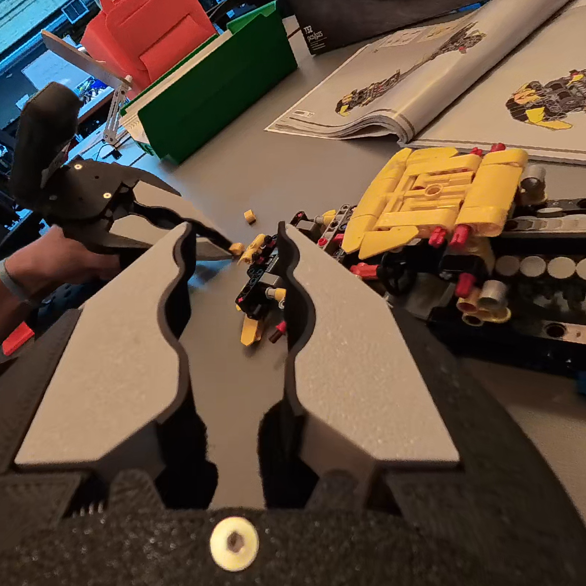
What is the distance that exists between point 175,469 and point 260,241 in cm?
15.0

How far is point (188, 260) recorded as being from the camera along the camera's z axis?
11.9 cm

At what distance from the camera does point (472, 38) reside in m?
0.327

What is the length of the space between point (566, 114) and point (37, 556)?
31.9 cm

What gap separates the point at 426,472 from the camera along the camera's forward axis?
67 mm

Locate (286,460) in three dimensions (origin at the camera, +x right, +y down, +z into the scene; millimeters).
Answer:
(-6, 77, 193)

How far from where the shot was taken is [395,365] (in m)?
0.084

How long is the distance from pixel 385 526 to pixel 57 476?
0.157 feet

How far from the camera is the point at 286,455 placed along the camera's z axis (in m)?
0.194

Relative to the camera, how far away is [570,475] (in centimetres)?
14.6

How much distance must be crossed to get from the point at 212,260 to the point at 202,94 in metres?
0.368

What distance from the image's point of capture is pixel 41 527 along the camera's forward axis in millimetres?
53

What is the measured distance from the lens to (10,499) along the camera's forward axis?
2.15 inches

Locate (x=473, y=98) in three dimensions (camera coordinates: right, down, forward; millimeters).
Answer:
(134, -151, 319)

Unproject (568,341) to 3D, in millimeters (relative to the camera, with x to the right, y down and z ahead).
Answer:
(89, 15, 148)

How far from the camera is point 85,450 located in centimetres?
6.2

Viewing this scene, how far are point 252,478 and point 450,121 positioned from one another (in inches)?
11.19
